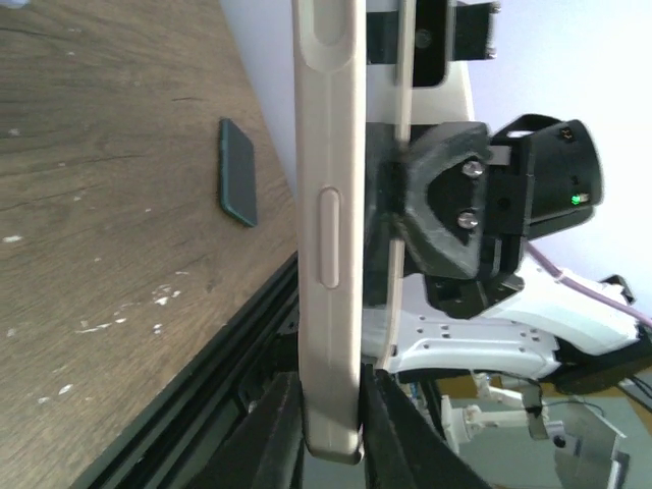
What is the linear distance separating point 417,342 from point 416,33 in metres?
0.332

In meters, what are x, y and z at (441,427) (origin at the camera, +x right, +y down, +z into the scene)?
(0.358, 0.576, 1.275)

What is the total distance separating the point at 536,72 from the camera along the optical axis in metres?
0.606

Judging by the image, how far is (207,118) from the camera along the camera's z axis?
512 millimetres

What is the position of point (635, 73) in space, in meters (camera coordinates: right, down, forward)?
(0.445, -0.254, 0.576)

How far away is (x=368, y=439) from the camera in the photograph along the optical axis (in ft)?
0.238

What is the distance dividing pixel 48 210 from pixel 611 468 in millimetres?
809

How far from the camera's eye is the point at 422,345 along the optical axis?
437 millimetres

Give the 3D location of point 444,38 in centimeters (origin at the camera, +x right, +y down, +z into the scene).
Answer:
(5.0, -9.2, 17.4)

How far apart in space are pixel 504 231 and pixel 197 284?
32.3 centimetres

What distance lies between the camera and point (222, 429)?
39.2 cm

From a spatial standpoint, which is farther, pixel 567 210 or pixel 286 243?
pixel 286 243

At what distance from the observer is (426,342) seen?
439 millimetres

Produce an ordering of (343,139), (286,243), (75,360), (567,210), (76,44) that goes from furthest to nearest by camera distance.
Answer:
1. (286,243)
2. (76,44)
3. (75,360)
4. (567,210)
5. (343,139)

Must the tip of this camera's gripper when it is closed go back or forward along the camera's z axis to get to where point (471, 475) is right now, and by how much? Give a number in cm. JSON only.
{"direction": "back", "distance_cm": 4.4}

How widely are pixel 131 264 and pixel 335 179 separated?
0.323 m

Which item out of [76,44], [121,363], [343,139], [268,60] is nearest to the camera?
[343,139]

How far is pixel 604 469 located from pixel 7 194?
85.1cm

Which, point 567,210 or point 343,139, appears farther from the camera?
point 567,210

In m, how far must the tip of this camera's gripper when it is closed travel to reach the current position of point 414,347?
0.359

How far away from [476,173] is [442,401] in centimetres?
130.9

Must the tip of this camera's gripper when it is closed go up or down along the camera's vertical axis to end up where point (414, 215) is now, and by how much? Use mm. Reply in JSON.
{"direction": "up", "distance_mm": 45}

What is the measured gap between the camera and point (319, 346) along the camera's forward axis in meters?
0.083

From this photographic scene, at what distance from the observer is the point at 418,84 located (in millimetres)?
185

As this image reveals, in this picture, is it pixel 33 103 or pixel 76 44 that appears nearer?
pixel 33 103

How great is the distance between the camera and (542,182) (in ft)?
0.770

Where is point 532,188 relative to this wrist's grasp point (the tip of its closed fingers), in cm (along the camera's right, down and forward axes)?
(9.4, -6.2, 9.0)
